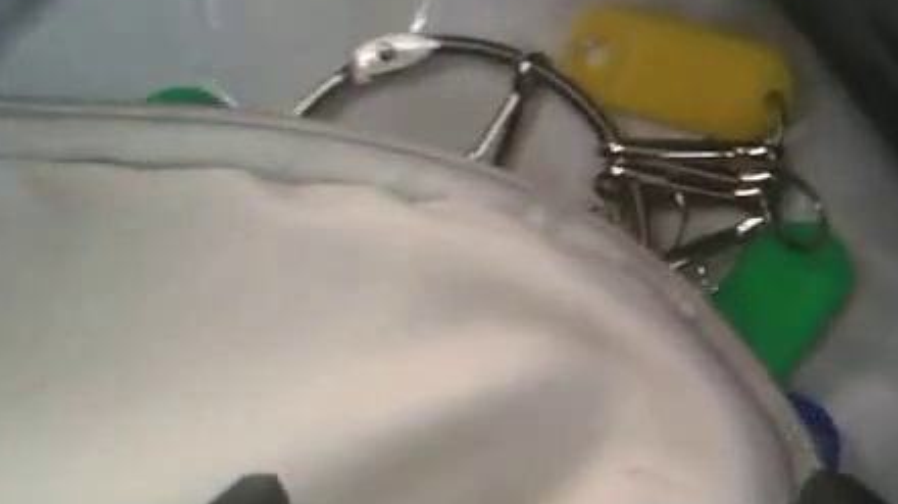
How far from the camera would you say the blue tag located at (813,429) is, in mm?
199
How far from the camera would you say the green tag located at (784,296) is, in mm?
203
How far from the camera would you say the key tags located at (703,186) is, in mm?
203
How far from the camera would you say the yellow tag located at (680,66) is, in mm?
202
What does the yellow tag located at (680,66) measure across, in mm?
22
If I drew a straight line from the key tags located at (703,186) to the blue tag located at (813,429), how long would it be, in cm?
5
